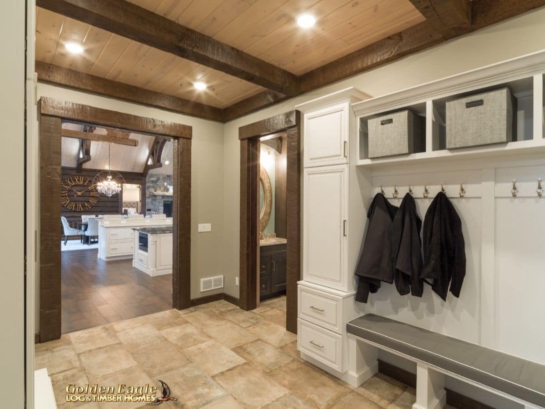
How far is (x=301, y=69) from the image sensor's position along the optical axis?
307cm

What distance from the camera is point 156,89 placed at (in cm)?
361

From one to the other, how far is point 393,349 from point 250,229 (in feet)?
7.48

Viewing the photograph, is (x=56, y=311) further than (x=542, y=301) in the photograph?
Yes

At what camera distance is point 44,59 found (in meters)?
2.85

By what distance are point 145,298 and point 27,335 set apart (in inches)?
162

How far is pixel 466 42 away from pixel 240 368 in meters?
3.03

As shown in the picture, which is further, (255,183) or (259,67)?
(255,183)

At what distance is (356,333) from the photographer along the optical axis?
228 centimetres

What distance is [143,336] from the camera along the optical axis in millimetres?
3172

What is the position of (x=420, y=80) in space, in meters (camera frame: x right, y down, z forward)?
(1.14, -0.96, 2.35)

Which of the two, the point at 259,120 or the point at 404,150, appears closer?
the point at 404,150

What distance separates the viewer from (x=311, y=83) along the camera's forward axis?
312cm

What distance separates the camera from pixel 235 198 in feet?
13.8

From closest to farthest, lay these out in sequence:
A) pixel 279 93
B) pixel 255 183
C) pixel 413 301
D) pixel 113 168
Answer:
pixel 413 301, pixel 279 93, pixel 255 183, pixel 113 168

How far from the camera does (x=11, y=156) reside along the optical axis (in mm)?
684

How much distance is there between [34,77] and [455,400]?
2866 millimetres

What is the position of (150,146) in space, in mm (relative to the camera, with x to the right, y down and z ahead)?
(-4564, -2167, 11422)

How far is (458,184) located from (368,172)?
2.23 ft

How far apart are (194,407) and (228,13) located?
2736mm

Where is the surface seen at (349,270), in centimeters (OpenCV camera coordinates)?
(60, 52, 238)

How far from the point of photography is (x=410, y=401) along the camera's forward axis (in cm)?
216

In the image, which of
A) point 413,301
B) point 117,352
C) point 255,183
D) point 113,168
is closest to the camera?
point 413,301
